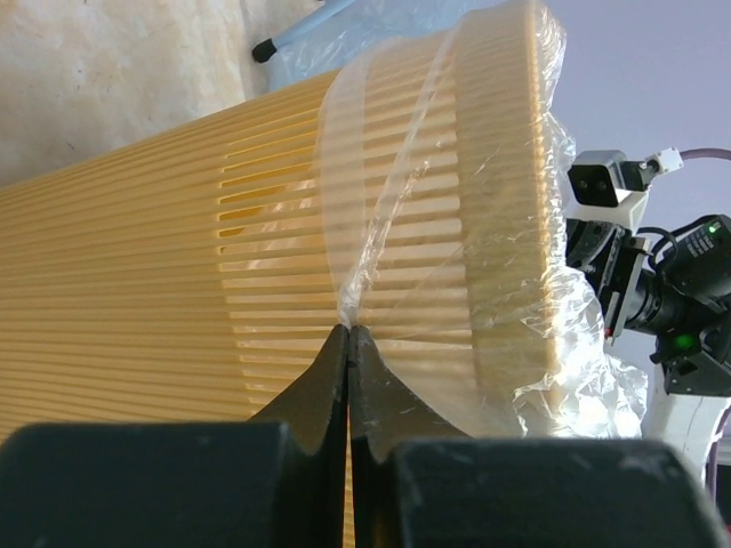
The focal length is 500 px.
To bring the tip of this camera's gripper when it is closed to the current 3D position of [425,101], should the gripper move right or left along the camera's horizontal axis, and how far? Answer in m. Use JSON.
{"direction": "right", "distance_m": 0.022}

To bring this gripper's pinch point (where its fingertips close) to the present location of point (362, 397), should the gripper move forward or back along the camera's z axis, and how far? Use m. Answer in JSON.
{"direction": "back", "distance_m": 0.057}

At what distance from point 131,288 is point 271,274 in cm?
6.3

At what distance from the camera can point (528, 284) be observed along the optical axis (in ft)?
0.420

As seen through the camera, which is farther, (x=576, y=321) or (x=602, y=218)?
(x=602, y=218)

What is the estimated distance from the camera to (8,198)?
9.08 inches

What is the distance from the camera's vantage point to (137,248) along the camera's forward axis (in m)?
0.178

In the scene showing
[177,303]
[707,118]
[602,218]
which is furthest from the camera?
[707,118]

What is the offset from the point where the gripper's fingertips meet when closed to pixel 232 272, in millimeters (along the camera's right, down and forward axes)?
(-39, -20, 12)

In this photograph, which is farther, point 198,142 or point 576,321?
point 198,142

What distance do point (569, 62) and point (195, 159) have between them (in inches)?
28.18

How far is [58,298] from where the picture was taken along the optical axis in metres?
0.201

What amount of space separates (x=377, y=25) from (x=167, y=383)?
51.5cm

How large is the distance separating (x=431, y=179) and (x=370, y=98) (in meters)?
0.033

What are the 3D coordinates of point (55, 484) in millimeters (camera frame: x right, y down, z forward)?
(-20, 13, 30)

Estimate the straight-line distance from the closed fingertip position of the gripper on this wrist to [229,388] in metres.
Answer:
0.052

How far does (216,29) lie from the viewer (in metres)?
0.491

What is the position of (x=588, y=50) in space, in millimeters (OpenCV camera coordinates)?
(321, -322, 716)

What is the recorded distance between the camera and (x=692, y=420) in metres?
0.497

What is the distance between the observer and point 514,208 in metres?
0.130

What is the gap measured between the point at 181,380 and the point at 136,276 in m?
0.042

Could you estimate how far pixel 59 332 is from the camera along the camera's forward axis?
0.666ft

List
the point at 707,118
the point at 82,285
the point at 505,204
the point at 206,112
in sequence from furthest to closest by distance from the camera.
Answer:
1. the point at 707,118
2. the point at 206,112
3. the point at 82,285
4. the point at 505,204

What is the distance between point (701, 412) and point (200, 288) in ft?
1.698

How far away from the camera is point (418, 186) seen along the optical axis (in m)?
0.139

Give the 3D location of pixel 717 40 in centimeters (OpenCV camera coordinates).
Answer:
(46.5, -30.9, 66.0)

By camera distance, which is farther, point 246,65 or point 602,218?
point 246,65
